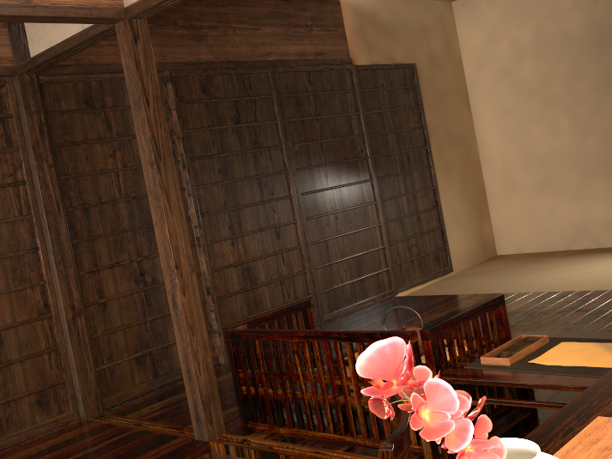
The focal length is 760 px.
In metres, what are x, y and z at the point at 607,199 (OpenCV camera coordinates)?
(2.76, -0.28, 6.90)

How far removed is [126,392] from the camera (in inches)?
185

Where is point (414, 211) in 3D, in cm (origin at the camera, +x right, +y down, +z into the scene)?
(98, -16, 688)

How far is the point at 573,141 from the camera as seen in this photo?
276 inches

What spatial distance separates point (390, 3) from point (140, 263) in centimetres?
360

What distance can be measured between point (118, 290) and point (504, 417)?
2.55 metres

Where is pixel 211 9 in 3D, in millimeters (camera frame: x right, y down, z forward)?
(-667, -1552, 5337)

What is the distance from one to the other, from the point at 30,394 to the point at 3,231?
91 cm

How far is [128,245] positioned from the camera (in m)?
4.80

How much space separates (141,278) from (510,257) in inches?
160

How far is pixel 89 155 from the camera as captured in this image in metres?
4.66

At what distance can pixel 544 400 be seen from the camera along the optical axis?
3.28 meters

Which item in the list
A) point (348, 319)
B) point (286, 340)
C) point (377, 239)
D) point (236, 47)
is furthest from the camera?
point (377, 239)

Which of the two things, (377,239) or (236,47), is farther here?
(377,239)

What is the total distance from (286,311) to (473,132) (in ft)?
14.7

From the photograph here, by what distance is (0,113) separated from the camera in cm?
430

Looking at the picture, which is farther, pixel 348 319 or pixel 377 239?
pixel 377 239

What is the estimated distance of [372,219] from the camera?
6.40 meters

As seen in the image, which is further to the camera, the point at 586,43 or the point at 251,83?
the point at 586,43

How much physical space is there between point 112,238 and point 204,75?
1337 mm

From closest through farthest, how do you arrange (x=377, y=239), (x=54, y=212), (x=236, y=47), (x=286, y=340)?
(x=286, y=340)
(x=54, y=212)
(x=236, y=47)
(x=377, y=239)

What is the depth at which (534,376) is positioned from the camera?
255 cm

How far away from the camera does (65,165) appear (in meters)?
4.55
